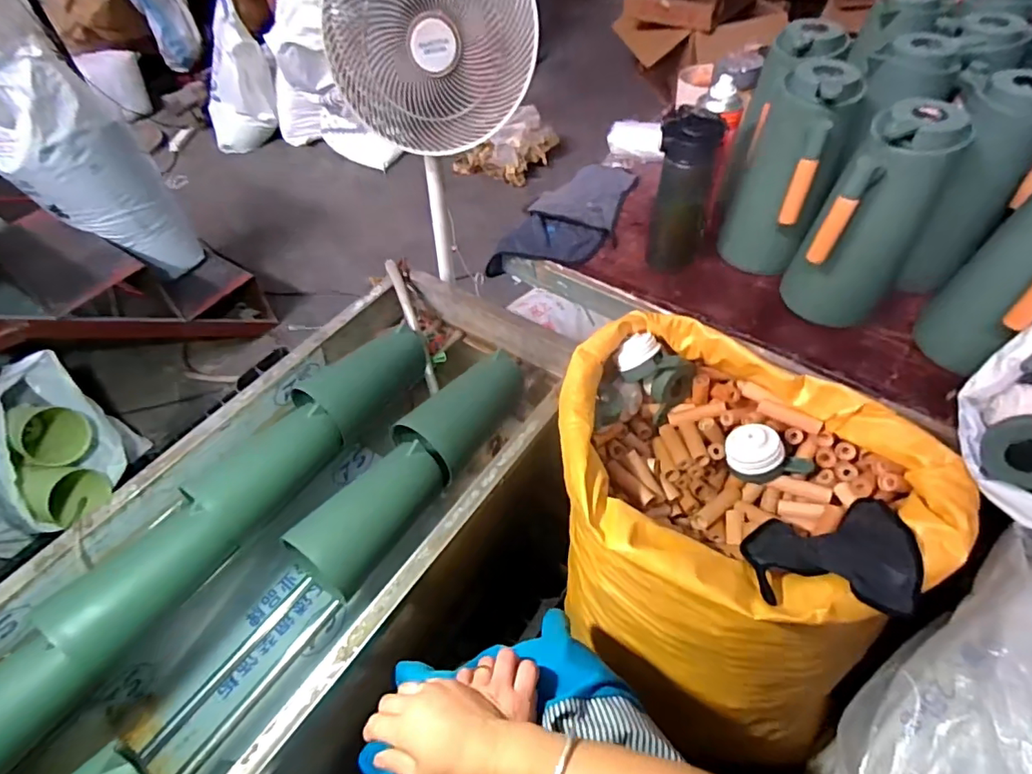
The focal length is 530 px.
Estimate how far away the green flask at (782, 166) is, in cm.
73.0
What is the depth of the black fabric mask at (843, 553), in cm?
58.8
